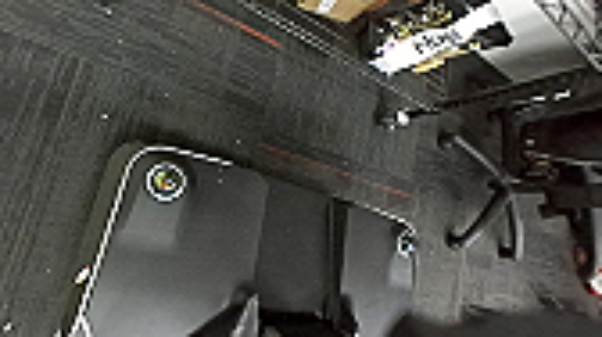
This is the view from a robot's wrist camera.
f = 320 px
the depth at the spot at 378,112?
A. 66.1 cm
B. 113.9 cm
B

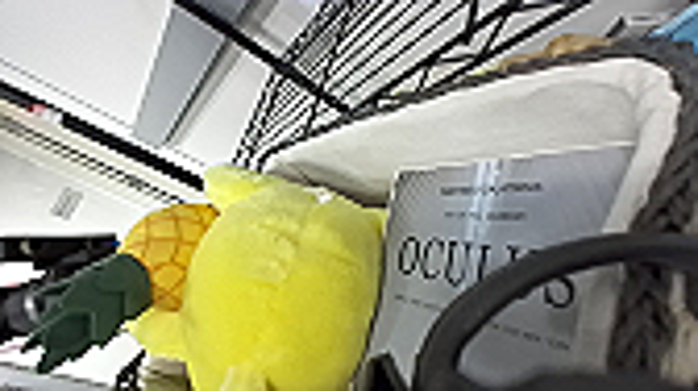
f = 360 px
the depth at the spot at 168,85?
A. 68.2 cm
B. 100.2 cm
B

